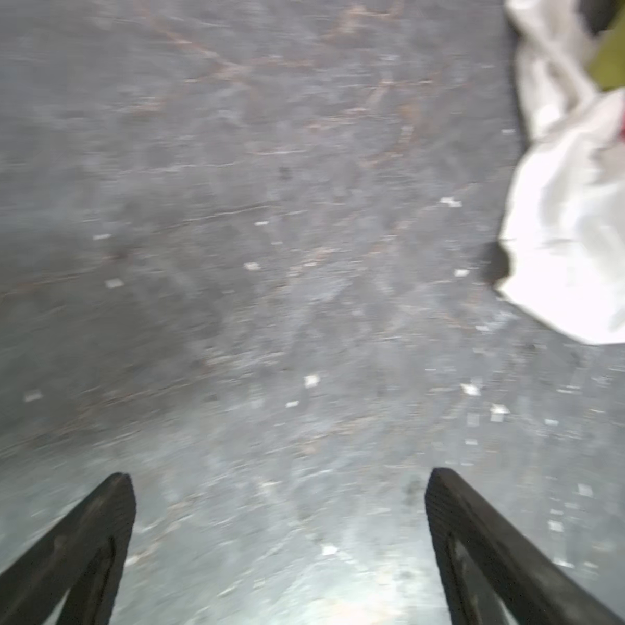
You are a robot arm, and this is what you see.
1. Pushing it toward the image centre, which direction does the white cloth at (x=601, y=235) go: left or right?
Left.
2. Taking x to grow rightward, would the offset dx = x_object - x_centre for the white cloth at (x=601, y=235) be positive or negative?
Positive.
